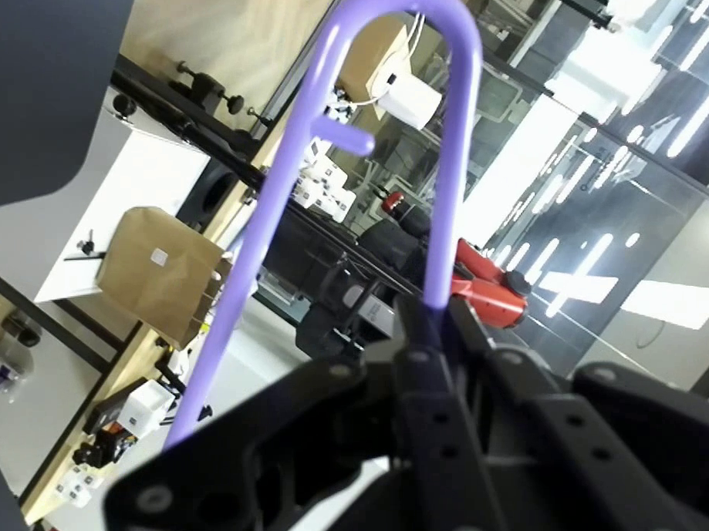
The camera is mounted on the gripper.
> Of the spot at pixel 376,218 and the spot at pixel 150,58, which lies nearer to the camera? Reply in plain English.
The spot at pixel 150,58, it seems.
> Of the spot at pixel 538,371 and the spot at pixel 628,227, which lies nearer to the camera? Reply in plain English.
The spot at pixel 538,371, it seems.
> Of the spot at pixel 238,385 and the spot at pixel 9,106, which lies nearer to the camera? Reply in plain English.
The spot at pixel 9,106, it seems.
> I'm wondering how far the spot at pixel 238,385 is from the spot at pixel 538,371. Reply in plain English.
They're about 2.13 metres apart.
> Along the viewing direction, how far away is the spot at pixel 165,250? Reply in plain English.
It's 1.38 metres away.
